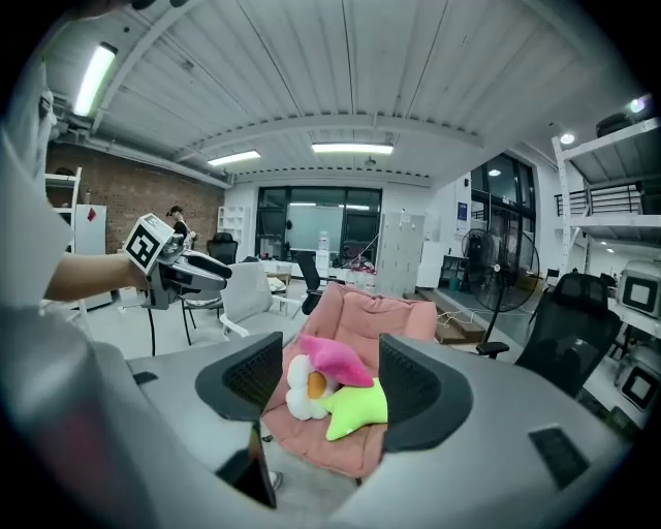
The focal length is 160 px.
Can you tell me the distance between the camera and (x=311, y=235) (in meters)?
4.256

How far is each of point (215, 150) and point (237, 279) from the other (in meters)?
3.189

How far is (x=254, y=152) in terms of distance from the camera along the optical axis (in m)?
2.126

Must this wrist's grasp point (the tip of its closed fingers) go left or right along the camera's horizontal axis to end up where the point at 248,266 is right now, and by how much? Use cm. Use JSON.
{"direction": "left", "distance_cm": 68.1}

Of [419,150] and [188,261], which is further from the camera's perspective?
[419,150]

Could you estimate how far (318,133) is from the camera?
7.069 feet

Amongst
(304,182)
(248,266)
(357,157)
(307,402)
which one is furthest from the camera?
(304,182)

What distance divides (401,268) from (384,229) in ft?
2.967

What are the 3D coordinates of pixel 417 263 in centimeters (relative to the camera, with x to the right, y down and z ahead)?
(187.6, 5.5, 316.2)

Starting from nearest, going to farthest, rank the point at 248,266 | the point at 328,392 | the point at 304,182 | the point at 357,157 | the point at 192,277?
the point at 192,277 → the point at 328,392 → the point at 248,266 → the point at 357,157 → the point at 304,182

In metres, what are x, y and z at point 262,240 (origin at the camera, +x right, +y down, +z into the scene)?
(-2.166, -0.669, 4.666)

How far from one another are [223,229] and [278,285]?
359.2 cm

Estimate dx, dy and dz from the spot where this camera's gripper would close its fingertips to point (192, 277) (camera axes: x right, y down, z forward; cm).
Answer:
(-22.2, -2.7, 10.1)

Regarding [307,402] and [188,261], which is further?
[307,402]

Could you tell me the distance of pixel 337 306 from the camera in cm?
87.0

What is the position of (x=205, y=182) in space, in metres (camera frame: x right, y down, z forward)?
(-3.592, -2.245, 3.441)

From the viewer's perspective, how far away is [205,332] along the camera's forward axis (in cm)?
144.0

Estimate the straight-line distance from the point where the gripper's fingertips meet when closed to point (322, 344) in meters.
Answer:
0.548

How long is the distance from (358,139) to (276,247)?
3.587m

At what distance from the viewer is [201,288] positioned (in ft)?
0.725

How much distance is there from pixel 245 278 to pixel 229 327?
43.5 cm

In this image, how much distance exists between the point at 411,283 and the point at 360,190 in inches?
103.70

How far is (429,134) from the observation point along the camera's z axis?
150.2 cm

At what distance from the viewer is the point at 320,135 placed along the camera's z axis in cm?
220.8

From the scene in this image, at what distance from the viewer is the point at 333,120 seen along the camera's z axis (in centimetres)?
167.9

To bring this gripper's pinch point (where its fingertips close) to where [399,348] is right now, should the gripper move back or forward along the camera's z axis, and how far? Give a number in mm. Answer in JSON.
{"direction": "back", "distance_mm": 39}
